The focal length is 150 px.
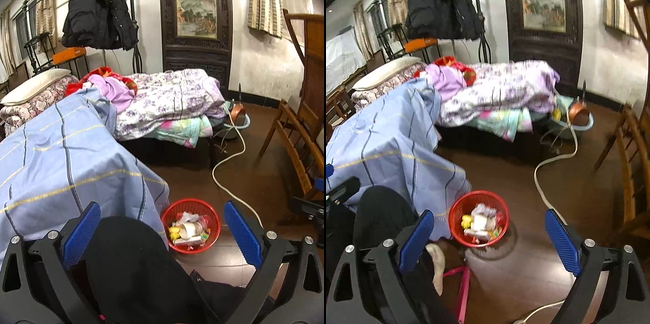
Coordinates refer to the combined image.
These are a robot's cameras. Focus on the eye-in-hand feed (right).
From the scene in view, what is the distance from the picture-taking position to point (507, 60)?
4.356 ft

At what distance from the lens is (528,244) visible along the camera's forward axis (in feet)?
1.85

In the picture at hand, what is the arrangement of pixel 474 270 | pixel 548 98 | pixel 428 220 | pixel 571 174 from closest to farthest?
pixel 428 220, pixel 474 270, pixel 548 98, pixel 571 174

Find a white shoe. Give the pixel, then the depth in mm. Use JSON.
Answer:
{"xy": [437, 259], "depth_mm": 507}

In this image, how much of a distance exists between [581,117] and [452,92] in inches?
30.55

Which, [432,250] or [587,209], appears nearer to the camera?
[432,250]

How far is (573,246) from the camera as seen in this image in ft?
0.22

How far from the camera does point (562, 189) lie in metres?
0.70

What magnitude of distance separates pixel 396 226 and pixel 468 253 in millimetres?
436

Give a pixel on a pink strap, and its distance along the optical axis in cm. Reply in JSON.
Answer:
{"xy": [464, 282], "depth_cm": 36.2}

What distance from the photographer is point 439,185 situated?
1.508 feet

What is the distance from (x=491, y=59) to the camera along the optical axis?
1.39 m

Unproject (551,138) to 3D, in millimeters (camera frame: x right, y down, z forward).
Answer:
(407, -157, 924)

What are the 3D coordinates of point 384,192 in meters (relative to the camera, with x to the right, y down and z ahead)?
(-0.223, 0.062, 0.272)

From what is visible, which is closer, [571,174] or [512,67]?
[571,174]

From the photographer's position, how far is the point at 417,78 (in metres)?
0.64

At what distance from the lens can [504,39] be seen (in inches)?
45.60

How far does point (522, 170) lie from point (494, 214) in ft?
1.11

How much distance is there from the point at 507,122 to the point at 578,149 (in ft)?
1.78
